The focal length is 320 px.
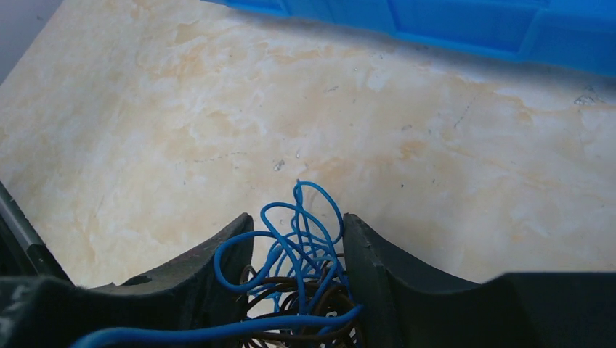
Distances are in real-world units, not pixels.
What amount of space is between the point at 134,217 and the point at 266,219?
127 mm

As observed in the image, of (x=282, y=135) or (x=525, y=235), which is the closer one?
(x=525, y=235)

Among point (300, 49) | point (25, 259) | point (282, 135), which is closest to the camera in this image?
point (282, 135)

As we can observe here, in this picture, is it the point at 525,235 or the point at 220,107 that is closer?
the point at 525,235

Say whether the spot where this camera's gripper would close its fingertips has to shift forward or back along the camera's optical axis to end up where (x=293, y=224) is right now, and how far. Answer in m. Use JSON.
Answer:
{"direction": "forward", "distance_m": 0.044}

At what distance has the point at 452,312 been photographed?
4.6cm

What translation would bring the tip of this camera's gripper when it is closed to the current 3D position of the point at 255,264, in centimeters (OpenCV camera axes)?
(-2.9, 3.5, 4.7)

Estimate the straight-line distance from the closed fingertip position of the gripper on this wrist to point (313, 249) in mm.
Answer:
40

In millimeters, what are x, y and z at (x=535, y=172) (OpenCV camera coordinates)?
(112, -2, 153)

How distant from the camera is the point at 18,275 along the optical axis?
26.9 centimetres

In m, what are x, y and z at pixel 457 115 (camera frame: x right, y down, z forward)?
(0.085, -0.035, 0.178)

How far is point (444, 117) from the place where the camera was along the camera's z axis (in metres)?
0.18

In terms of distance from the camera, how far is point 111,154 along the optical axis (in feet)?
0.97

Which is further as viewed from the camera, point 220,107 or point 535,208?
point 220,107

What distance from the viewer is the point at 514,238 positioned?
147mm

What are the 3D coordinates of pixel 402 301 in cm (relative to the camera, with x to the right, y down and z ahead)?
(1.8, 2.5, 6.2)

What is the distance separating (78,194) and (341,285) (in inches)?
11.06

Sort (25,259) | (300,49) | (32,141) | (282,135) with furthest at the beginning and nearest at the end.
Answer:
(32,141) > (25,259) > (300,49) > (282,135)

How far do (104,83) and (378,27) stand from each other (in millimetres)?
311

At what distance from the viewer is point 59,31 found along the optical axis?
444mm

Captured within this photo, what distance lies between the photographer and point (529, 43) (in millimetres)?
140

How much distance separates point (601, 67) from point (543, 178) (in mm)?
52

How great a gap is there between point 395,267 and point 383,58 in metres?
0.17

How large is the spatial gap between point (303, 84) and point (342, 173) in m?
0.08

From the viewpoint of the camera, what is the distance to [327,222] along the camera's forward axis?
0.19m

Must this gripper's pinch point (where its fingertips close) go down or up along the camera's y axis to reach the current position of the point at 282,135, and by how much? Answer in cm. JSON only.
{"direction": "up", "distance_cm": 4.9}

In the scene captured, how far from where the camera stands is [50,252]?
28.3cm
